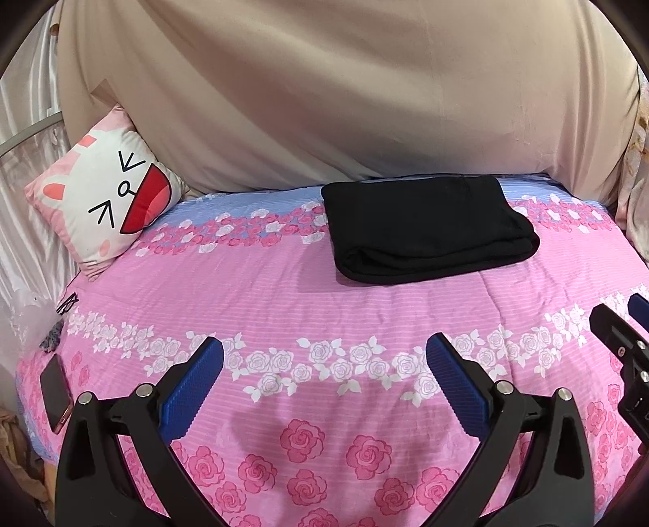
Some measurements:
1. What's the camera depth reading for point (x=170, y=336)? [millimetres] Roughly is fine.
268 millimetres
2. Estimate the true distance between the black pants at (x=426, y=227) and the pink rose-print bedspread at (x=325, y=308). [millimetres] Roughly is fine.
159 millimetres
3. 440 millimetres — is the pink rose-print bedspread at (x=325, y=308) closer than that to the camera?
Yes
4. So how far away from us is the black pants at (x=426, y=227) in this picture? [millimetres] Roughly is fine.
292 millimetres
5. Between point (x=314, y=73) and point (x=220, y=436), what's closest to the camera?
Point (x=220, y=436)
6. Which of point (x=205, y=315) and point (x=351, y=373) is at the greater distance from the camera?
Point (x=205, y=315)
7. In three-dimensional space, how far apart are point (x=314, y=73) and point (x=170, y=336)? [millimetres] Roughly is fine.
428 millimetres
8. Find the real distance, not the image one, between point (x=355, y=249) and point (x=206, y=443). [millimetres] Roughly is fine.
250 millimetres
